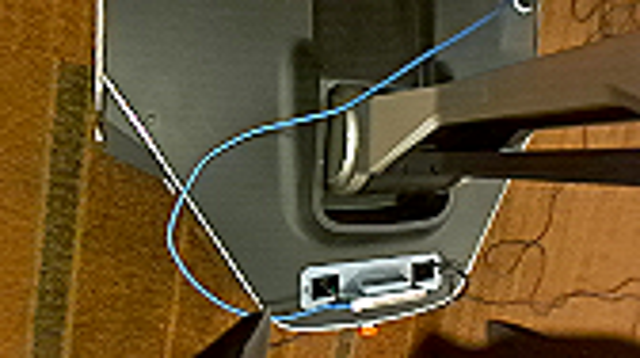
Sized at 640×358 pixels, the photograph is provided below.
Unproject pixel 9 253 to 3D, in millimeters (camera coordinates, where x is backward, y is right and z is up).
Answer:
(-604, -543, -130)

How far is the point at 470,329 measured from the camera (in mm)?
1073

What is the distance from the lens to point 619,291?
1350 millimetres

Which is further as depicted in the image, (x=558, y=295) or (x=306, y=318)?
(x=558, y=295)

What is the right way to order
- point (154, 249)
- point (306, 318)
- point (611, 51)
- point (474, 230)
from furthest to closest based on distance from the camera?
point (154, 249)
point (474, 230)
point (306, 318)
point (611, 51)

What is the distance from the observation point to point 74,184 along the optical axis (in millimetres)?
623

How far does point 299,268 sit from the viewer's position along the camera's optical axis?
434 mm

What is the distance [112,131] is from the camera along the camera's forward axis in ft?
1.243

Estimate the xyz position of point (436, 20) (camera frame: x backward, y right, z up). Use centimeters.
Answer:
(-49.7, 16.7, 22.8)

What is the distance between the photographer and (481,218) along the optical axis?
1.801 feet

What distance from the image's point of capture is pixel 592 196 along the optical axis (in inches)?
47.07

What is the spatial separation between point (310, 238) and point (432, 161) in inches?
7.53

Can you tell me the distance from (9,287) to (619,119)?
2.845 ft

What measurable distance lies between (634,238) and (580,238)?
0.325 m

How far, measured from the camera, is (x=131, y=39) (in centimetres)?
35.8

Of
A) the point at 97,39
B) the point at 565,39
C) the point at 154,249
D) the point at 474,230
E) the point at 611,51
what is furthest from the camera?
the point at 565,39

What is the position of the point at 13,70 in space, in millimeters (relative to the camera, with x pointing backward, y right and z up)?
(-566, -503, 179)

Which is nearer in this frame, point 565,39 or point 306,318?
point 306,318

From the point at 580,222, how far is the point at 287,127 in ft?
4.100

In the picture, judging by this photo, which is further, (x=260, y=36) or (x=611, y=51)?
(x=260, y=36)

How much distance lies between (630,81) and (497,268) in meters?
1.061

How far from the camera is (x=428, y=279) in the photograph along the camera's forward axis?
503 mm

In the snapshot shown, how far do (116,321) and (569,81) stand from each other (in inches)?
31.73
